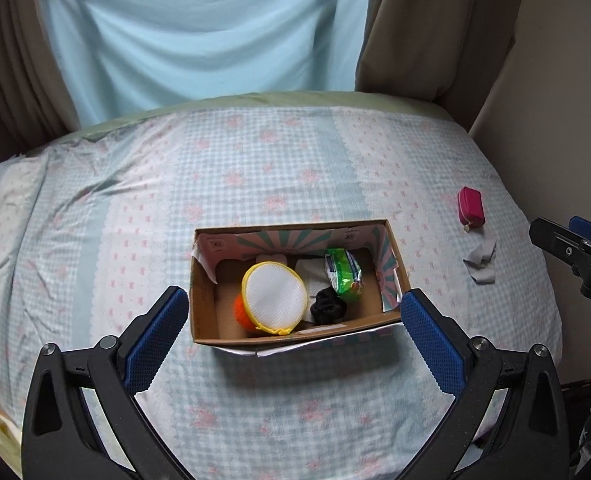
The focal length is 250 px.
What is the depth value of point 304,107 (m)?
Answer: 0.69 m, roughly.
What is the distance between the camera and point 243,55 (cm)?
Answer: 76 cm, roughly.
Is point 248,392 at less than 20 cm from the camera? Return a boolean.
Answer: False
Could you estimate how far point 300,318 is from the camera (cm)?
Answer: 37 cm or so.
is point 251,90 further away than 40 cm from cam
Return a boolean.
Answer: True
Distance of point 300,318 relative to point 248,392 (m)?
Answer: Approximately 0.16 m.
